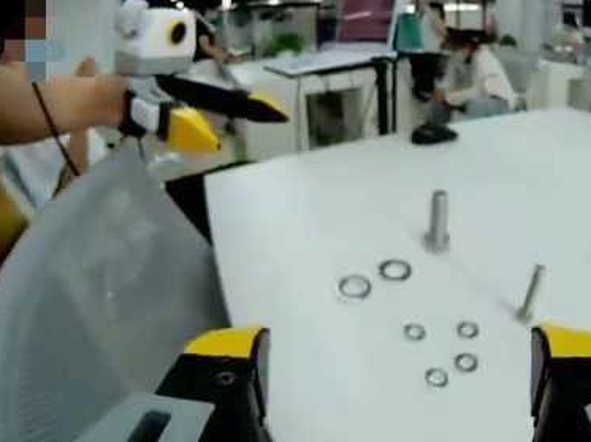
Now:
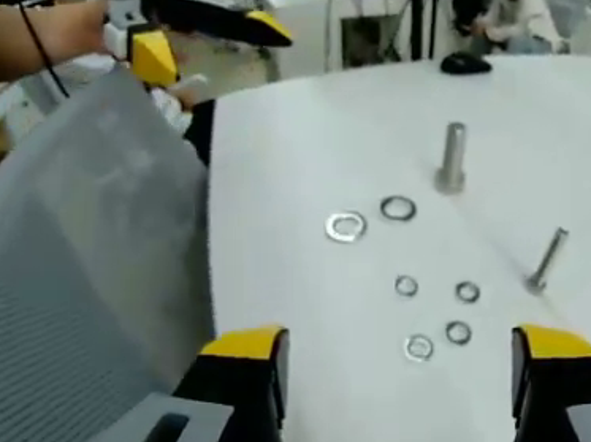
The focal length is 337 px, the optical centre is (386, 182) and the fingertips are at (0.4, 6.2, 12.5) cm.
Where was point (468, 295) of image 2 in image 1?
[468, 332]
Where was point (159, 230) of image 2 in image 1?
[170, 308]
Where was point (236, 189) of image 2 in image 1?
[243, 261]
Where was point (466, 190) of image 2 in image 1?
[452, 248]
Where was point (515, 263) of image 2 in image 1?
[504, 301]
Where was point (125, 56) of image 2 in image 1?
[157, 128]
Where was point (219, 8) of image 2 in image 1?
[221, 90]
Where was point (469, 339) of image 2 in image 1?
[476, 366]
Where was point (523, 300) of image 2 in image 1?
[516, 329]
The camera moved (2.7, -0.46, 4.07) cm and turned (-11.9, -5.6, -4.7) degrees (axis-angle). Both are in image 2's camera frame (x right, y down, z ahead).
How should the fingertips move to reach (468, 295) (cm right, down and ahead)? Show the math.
Same point in image 1: (468, 332)
Lens distortion: too large to triangulate
Estimated depth ≈ 22.5 cm
Right of the camera ≈ 5.8 cm
Down from the camera ≈ 8.0 cm
Offset = (right, down, depth) − fingertips = (5.8, 8.0, 22.5) − (0.4, 6.2, 12.5) = (5.4, 1.8, 10.0) cm
If I closed now, would that point be between the fingertips? no
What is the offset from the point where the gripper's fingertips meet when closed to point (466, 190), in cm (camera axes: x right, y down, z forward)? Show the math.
Same point in image 1: (452, 248)
Lens distortion: small
With the camera's turn undone = (452, 248) rotated by (11.9, 5.6, 4.7) degrees = (482, 184)
Parallax in x = 482 − 466 = 16 px
Pixels from centre = 482 − 386 = 96 px
Depth = (focal length × move right − pixels from centre × move ahead) ÷ parallax = (337 × 2.7 − 96 × 4.07) ÷ 16 = (909.9 − 390.72) ÷ 16 = 519.18 ÷ 16 = 32.4 cm
Right of the camera ≈ 7.9 cm
Down from the camera ≈ 0.8 cm
Offset = (right, down, depth) − fingertips = (7.9, 0.8, 32.4) − (0.4, 6.2, 12.5) = (7.5, -5.4, 19.9) cm
If I closed now, would that point be between the fingertips? no
